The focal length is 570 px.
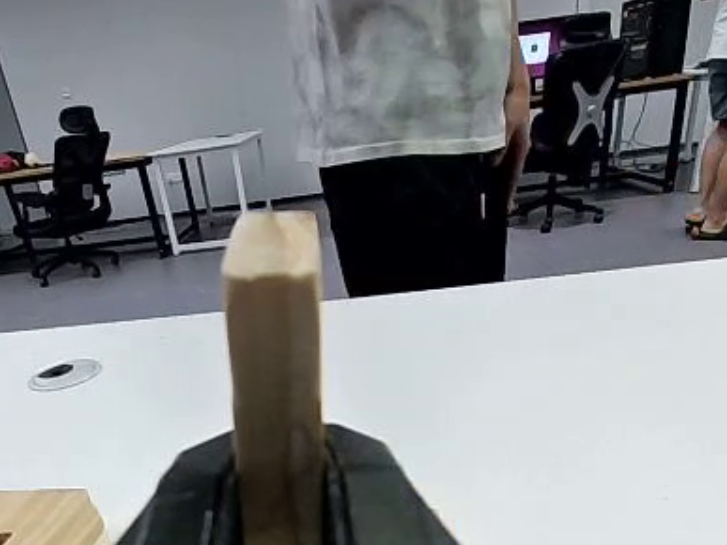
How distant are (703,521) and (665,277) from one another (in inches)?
11.23

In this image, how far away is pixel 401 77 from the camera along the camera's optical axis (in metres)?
0.868

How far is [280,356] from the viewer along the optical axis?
71mm

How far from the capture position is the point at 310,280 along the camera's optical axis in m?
0.071

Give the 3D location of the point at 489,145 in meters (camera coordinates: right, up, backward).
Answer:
(0.176, 0.175, -0.884)

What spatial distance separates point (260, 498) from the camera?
0.241 feet

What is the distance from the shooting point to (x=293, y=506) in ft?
0.244

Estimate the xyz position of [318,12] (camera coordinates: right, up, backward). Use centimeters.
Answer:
(-6.8, 35.9, -87.7)

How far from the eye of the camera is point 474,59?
872mm

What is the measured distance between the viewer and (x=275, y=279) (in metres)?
0.070

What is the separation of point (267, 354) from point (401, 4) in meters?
0.866

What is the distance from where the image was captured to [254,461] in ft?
0.237

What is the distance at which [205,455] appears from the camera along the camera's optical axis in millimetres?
76

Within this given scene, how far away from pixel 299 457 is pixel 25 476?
0.297 m

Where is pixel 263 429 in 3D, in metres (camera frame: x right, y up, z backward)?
(-0.013, -0.020, -0.072)
